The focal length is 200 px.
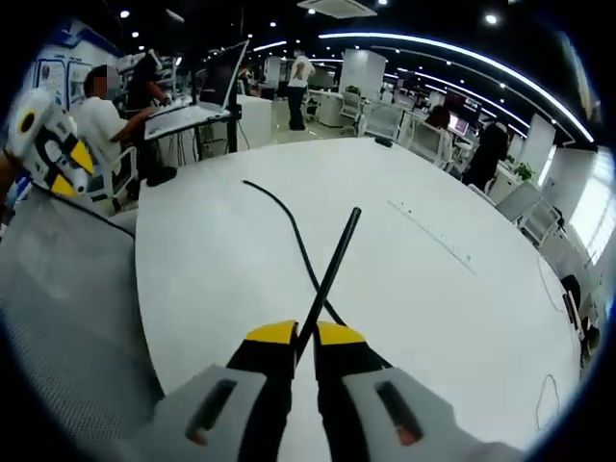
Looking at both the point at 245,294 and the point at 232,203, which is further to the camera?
the point at 232,203

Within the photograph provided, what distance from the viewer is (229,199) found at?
0.419m

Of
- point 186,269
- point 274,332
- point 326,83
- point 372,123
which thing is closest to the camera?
point 274,332

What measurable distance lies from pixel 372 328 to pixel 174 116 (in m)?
0.815

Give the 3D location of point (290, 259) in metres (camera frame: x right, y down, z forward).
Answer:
(-0.028, 0.042, 0.321)

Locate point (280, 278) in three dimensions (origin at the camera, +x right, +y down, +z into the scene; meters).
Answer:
(-0.040, 0.067, 0.291)

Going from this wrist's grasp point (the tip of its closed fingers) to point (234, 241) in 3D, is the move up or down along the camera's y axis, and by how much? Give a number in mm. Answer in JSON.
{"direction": "up", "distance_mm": 48}

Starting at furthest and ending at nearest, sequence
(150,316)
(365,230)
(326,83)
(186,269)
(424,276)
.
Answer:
(326,83) > (365,230) > (424,276) > (186,269) > (150,316)

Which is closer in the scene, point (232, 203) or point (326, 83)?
point (232, 203)

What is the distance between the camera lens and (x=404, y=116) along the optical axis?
8.731 feet

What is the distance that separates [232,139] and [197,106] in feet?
0.730

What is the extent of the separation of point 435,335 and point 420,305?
0.058 m

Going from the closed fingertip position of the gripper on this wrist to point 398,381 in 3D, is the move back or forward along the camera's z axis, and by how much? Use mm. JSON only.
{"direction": "back", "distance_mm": 78}

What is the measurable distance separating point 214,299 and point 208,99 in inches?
26.47

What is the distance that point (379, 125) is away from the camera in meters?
2.609

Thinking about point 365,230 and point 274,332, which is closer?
point 274,332

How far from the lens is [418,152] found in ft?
6.378

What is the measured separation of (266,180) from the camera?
19.42 inches

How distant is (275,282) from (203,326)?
12.2 centimetres

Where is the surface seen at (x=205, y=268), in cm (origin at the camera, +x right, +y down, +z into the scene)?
(-15.9, 5.5, 28.5)

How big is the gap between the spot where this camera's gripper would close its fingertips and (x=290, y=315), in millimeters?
135

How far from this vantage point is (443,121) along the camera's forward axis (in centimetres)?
155.0

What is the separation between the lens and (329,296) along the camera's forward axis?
0.278 metres

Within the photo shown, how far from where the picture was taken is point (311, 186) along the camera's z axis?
49.5cm

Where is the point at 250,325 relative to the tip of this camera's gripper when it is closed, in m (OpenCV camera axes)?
(-0.076, 0.056, 0.106)

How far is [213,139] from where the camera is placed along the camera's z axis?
248.4 cm

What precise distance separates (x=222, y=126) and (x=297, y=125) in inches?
67.09
